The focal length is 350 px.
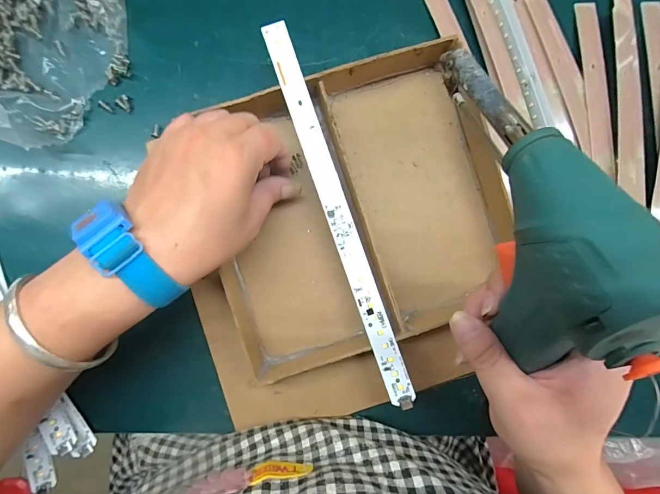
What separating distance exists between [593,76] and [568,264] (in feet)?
0.851

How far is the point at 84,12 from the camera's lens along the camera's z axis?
11.36 inches

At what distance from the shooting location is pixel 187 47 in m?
0.295

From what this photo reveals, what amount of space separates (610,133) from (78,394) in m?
0.469

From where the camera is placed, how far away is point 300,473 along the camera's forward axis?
20.1 cm

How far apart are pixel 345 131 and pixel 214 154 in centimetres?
13.2

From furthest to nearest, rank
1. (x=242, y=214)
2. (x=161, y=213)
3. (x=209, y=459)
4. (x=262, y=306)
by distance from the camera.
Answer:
(x=262, y=306) → (x=209, y=459) → (x=242, y=214) → (x=161, y=213)

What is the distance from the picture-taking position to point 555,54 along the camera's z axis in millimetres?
294

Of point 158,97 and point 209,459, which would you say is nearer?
point 209,459

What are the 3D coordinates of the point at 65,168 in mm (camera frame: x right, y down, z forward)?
(-215, -64, 288)

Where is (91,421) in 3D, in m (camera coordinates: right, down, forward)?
(-0.186, 0.136, 0.276)

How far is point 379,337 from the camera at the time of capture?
252 mm

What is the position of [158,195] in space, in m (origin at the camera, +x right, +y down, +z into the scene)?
(-0.094, -0.029, 0.195)

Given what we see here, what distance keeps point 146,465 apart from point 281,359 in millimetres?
145

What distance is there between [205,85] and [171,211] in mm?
157

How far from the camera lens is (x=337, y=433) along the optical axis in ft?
0.748

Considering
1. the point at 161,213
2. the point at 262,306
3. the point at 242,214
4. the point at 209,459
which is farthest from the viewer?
the point at 262,306

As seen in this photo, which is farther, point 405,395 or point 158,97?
point 158,97

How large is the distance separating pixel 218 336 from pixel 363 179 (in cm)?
17.3

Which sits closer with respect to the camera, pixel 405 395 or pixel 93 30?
pixel 405 395

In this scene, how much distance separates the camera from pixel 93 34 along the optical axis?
29.1 cm

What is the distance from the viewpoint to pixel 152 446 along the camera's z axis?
29.3cm

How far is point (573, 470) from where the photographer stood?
188mm
